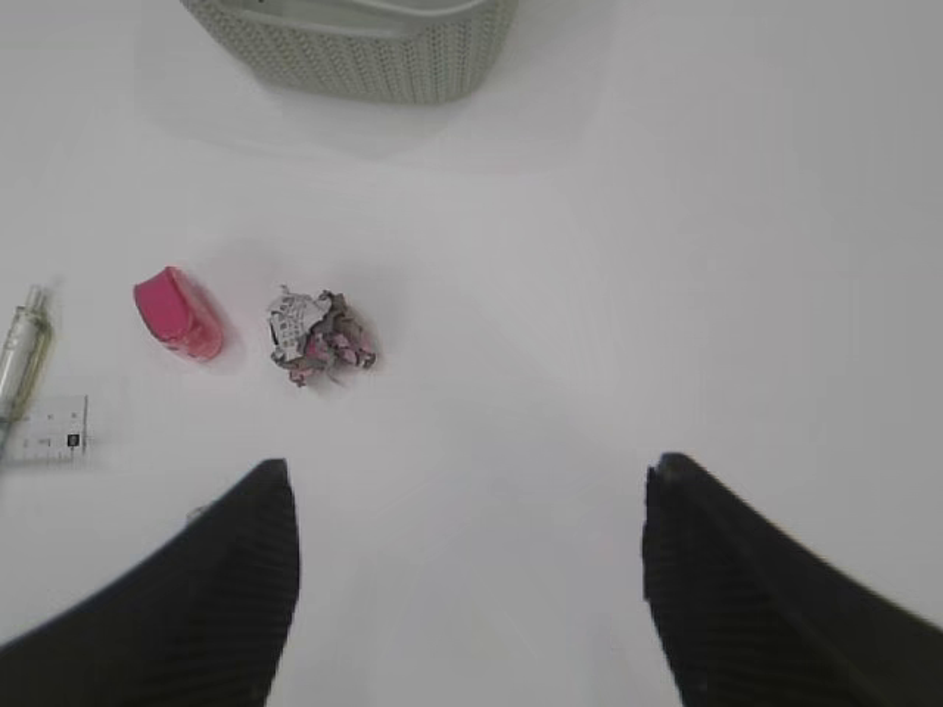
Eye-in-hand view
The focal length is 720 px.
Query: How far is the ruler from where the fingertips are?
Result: Roughly 25.8 centimetres.
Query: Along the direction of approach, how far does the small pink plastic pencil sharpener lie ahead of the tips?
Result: Roughly 17.1 centimetres.
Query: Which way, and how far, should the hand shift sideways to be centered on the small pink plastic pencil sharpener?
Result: Roughly 11.3 centimetres left.
